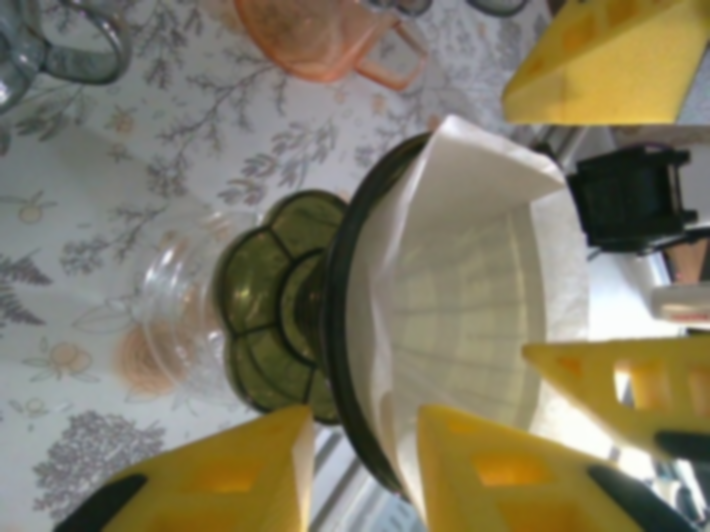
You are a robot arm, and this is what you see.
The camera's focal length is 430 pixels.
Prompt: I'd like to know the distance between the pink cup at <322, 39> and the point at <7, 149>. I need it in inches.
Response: 8.1

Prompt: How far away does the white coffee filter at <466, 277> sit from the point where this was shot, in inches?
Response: 6.2

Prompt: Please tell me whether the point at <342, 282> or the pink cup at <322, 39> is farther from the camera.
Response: pink cup at <322, 39>

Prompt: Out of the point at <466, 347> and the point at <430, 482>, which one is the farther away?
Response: point at <466, 347>

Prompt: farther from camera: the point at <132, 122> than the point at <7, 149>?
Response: yes

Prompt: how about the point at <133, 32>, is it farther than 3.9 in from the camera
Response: yes

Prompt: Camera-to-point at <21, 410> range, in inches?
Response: 7.6

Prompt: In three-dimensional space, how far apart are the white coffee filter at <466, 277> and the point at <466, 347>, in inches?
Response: 1.0

